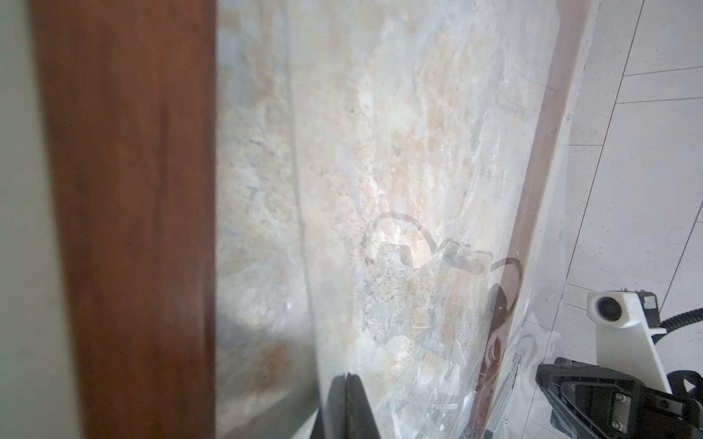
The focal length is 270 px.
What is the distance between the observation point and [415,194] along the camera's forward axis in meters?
0.116

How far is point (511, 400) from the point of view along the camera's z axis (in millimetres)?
593

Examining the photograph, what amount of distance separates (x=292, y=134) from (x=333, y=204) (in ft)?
0.076

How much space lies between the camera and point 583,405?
234mm

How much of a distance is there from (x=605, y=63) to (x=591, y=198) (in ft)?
0.670

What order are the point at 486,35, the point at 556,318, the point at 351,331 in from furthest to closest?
1. the point at 556,318
2. the point at 486,35
3. the point at 351,331

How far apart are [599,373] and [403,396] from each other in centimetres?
21.7

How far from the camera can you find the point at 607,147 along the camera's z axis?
1.530 ft

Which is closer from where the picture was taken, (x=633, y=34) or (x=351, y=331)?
(x=351, y=331)

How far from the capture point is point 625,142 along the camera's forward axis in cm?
45.2

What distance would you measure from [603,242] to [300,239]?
60.8 centimetres

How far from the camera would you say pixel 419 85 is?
102 millimetres

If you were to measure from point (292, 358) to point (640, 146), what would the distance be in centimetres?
61.3

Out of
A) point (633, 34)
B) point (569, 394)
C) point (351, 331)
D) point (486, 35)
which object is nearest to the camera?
point (351, 331)

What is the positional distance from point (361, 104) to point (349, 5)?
0.023 meters

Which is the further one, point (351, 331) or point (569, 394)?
point (569, 394)

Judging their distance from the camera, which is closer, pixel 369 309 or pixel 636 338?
pixel 369 309

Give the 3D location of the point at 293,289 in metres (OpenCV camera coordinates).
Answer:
(-0.016, 0.018, 0.072)

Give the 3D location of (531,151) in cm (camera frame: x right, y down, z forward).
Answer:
(16.7, -5.9, 25.8)

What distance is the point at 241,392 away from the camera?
0.208ft

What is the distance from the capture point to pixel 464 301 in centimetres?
20.1

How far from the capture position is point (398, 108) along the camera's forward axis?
9.5cm

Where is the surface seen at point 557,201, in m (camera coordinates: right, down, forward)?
(0.383, -0.031, 0.514)
